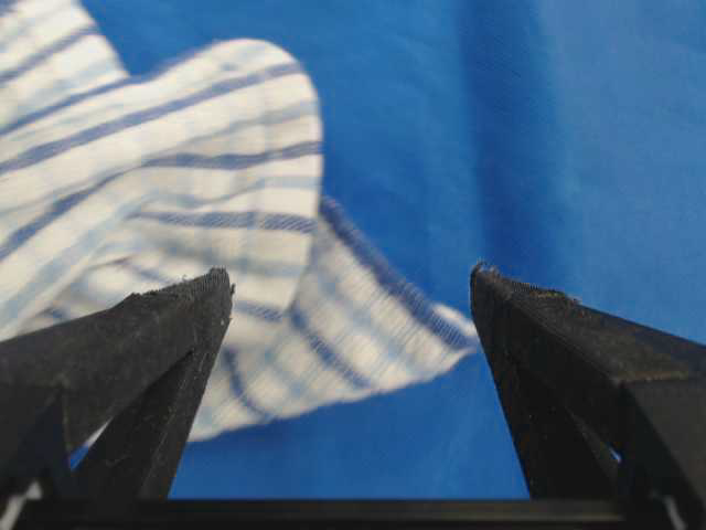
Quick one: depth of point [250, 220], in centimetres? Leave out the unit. 22.3
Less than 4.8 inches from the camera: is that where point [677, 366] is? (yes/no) yes
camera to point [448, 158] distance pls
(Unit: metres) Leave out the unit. 0.231
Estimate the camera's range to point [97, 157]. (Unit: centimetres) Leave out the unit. 22.0
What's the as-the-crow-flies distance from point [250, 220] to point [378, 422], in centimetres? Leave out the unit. 7.4
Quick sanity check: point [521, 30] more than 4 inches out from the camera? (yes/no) yes
